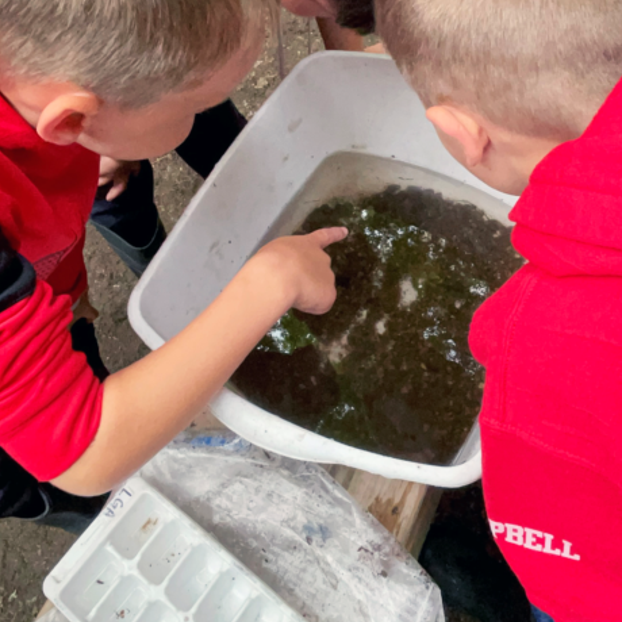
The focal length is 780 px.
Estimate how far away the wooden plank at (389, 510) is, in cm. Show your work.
Endpoints: (329, 472), (437, 509)
Physical span ≈ 14.1 cm
Apparent span = √((437 - 329)² + (509 - 472)²) = 114 px
Distance = focal length · physical span / apparent span = 780 · 14.1 / 114 = 96.5 cm
